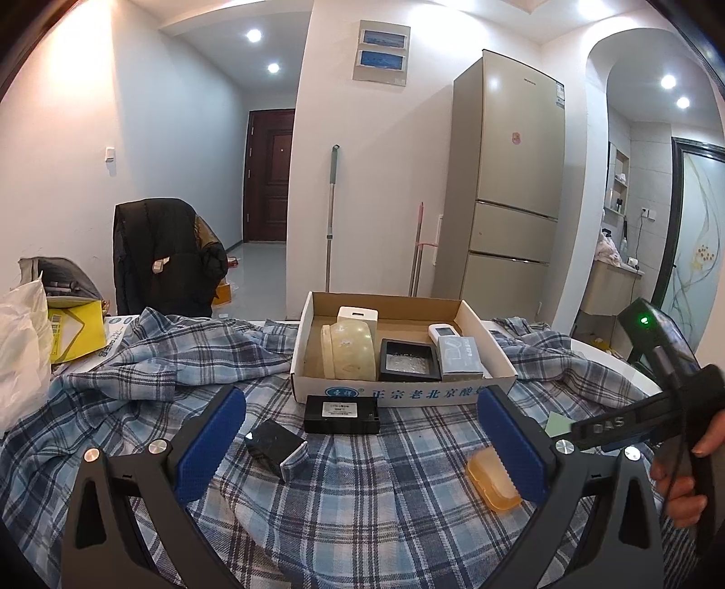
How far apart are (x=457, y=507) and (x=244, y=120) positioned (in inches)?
183.55

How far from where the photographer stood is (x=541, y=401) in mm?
279

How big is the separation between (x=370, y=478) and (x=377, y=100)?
1.76 m

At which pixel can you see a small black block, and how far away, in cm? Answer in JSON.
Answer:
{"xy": [272, 446], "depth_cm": 17.8}

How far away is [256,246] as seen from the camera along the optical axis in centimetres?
390.1

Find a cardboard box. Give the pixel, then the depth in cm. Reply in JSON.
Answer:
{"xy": [408, 394], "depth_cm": 25.9}

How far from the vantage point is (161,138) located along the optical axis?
5.082 ft

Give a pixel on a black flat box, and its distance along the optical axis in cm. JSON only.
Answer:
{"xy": [342, 412], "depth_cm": 23.4}

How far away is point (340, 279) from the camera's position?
1742 millimetres

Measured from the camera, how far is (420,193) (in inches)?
61.35

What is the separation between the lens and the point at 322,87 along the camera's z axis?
4.142 ft

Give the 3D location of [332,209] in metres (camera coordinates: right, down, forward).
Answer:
(-0.176, -0.563, 1.553)

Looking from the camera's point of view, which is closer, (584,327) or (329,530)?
(329,530)

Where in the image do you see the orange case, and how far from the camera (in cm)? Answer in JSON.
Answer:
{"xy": [492, 485], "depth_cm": 16.5}

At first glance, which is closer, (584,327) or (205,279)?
(205,279)

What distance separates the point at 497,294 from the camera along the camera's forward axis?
1.32m

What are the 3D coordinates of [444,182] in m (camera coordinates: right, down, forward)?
(0.499, -0.752, 1.533)

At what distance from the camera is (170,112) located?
1.53m

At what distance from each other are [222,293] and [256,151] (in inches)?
108.61

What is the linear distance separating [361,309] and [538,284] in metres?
1.40

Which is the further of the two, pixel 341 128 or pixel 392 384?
pixel 341 128
